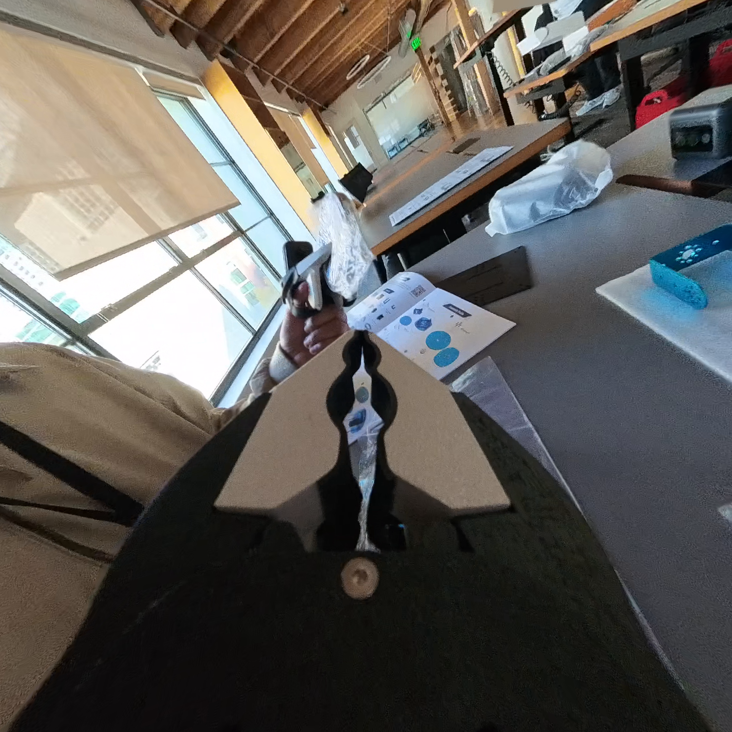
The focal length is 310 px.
Report the depth value at point (154,104).
Options: 151.6 cm | 281.3 cm | 521.8 cm
281.3 cm
The grey table at (594,396) or the flat black plate at (491,277), which one's closer?
Options: the grey table | the flat black plate
the grey table
Which of the two, the blue bracket at (676,284) or the white plastic bag at (554,190), is further from the camera?
Options: the blue bracket | the white plastic bag
the white plastic bag
Please tell me the depth of the open leaflet at (427,328) as seen from the camera.
Options: 76.1 cm | 46.4 cm
46.4 cm
Estimate the distance from the camera to the white tray at (673,317).
Options: 36.3 cm | 25.1 cm | 52.4 cm | 17.4 cm
25.1 cm
Length of the straight line joining the white tray at (673,317) and the white plastic bag at (554,190)?
Options: 30.6 cm | 64.8 cm
30.6 cm
What's the 3D distance point (705,468) to the flat black plate at (491,277)?
Options: 8.8 cm | 17.6 cm | 69.8 cm | 35.0 cm
35.0 cm
Give me the direct distance from the blue bracket at (676,284) to point (657,723).
Options: 71.5 cm | 32.8 cm
32.8 cm
